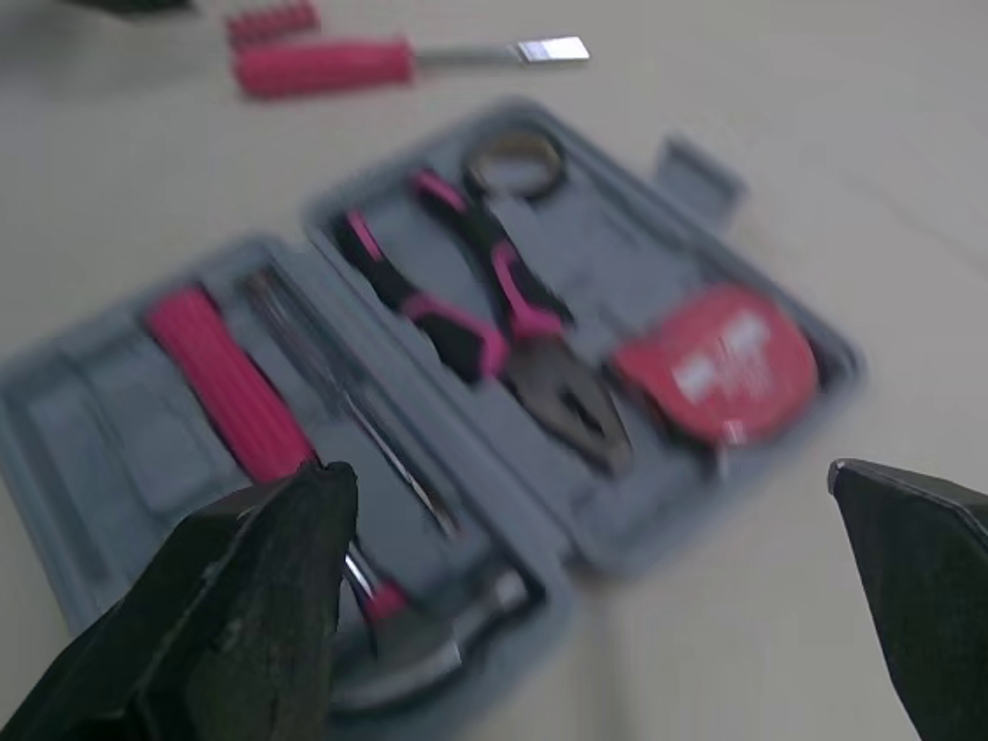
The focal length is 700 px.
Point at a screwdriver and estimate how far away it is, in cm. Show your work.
Position in the image: (329, 65)
Edge pixels: (234, 74), (586, 50)
Span in pixels = √((586 - 234)² + (74 - 50)²) = 353 px
Actual span ≈ 17.3 cm
Distance = focal length × actual span / span in pixels = 700 × 17.3 / 353 = 34.3 cm
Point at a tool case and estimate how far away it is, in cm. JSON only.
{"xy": [107, 448], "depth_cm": 23.1}
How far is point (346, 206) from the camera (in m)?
0.28
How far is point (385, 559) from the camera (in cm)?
20.3
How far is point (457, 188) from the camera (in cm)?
29.4
